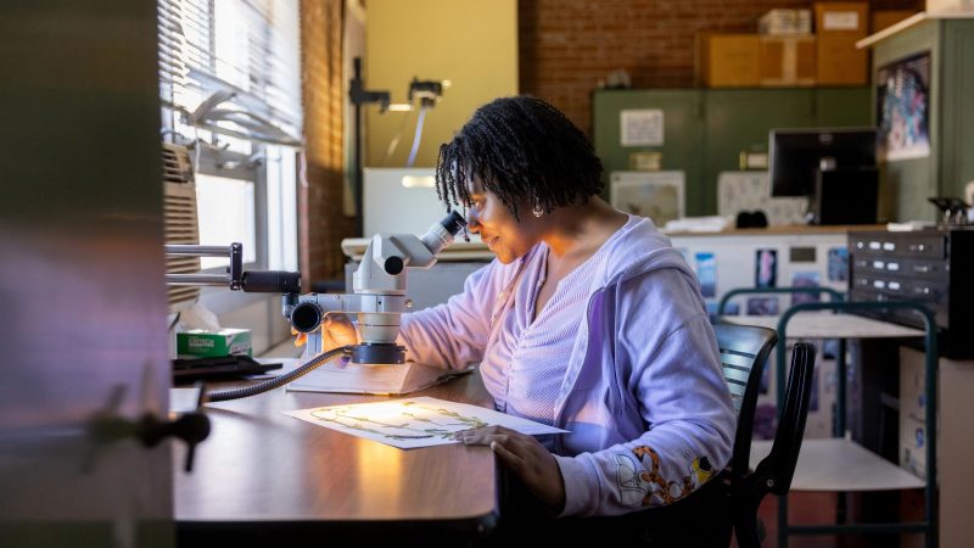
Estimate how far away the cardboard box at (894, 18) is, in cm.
735.9
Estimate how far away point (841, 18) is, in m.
7.207
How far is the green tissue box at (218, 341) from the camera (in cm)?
182.7
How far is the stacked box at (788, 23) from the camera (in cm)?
715.2
